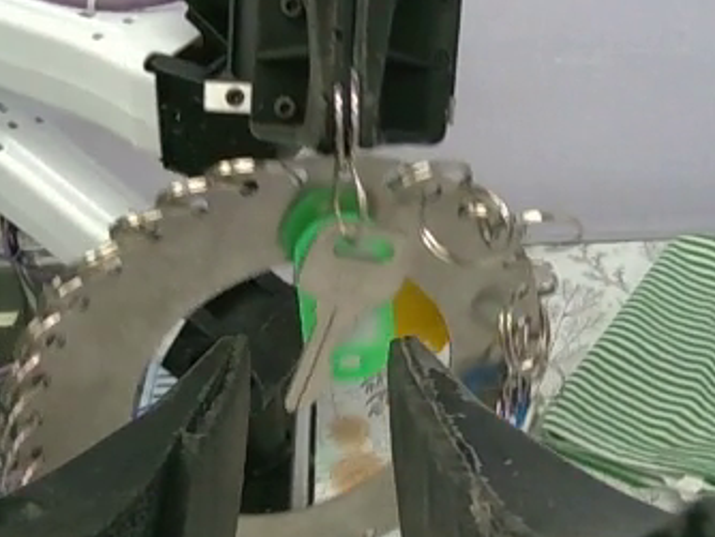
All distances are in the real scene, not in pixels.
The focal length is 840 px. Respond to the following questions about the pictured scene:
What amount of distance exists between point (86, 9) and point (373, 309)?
0.289 meters

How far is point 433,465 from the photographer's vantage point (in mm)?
92

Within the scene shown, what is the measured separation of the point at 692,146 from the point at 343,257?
691 millimetres

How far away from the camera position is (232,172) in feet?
0.576

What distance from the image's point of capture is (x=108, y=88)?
39.5cm

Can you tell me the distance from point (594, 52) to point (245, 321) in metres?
0.427

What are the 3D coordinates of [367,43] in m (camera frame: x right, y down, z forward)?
(0.002, -0.053, 0.196)

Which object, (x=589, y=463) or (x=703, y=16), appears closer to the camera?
(x=589, y=463)

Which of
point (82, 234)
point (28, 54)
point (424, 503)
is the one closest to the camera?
point (424, 503)

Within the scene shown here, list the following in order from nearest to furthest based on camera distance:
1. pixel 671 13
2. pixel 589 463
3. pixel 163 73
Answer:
pixel 163 73 < pixel 589 463 < pixel 671 13

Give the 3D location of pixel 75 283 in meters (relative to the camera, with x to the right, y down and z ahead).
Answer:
(-0.060, 0.003, 0.175)

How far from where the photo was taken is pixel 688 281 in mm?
707

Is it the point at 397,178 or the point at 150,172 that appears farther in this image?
the point at 150,172

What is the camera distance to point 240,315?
0.486m

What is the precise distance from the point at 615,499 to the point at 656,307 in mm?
639

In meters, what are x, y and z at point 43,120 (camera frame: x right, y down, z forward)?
(-0.186, -0.088, 0.487)

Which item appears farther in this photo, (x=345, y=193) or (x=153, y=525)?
(x=345, y=193)

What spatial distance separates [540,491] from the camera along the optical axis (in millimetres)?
83

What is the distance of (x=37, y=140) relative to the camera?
477 mm

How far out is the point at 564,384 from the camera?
24.91 inches

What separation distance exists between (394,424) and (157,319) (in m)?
0.073

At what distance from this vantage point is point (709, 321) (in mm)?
667

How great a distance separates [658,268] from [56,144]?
500mm
